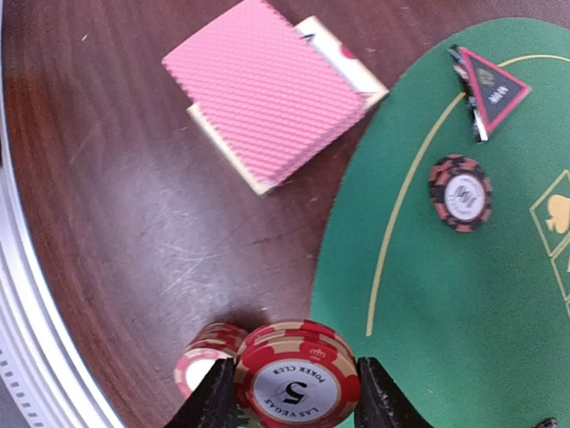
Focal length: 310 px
If you measured from the camera, how much farther would the spot at (547, 259) be than the spot at (243, 92)?
Options: 12.4 cm | 2.7 cm | 5.8 cm
Answer: 2.7 cm
In this picture, how far from the camera is the spot at (158, 418)?
Options: 18.0 cm | 26.1 cm
Answer: 18.0 cm
What is the depth value of the spot at (409, 115)?
Options: 17.3 cm | 29.2 cm | 10.3 cm | 49.0 cm
Answer: 17.3 cm
What is the depth value of the spot at (472, 317)?
Options: 35.9 cm | 8.2 cm | 17.2 cm | 75.2 cm
Answer: 17.2 cm
Need depth of the spot at (529, 173) from the camera.
Options: 31.1 cm | 5.1 cm | 9.3 cm | 17.0 cm
Answer: 17.0 cm
How far is the spot at (511, 108) from where the picture was taken?
Options: 45.9 cm | 9.4 cm | 16.0 cm | 27.1 cm
Answer: 16.0 cm
